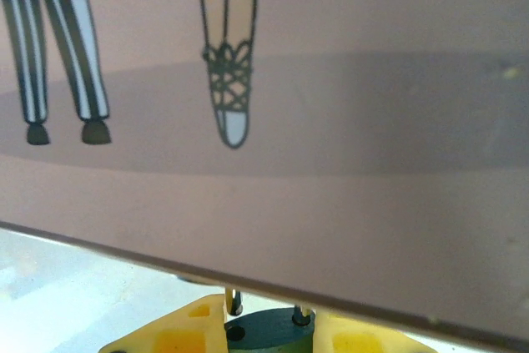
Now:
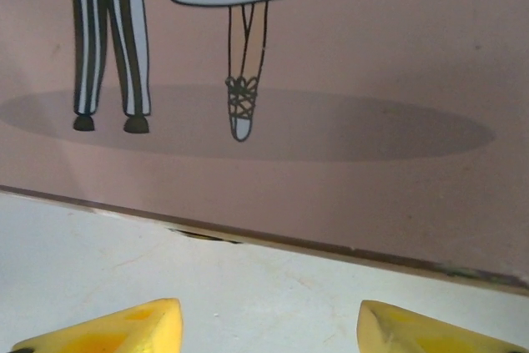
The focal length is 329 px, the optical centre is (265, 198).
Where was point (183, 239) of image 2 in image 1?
hidden
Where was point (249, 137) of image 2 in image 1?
moved
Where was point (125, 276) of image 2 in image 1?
[154, 274]
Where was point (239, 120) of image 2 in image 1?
moved
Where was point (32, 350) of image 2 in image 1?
on the gripper
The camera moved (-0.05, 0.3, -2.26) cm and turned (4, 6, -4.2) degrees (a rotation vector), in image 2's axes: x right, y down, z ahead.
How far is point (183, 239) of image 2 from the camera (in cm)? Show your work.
In image 1: hidden, so can't triangulate
Estimated depth ≈ 17.1 cm
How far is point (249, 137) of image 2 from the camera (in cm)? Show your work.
In image 1: it moved, so can't triangulate
Estimated depth ≈ 5.4 cm
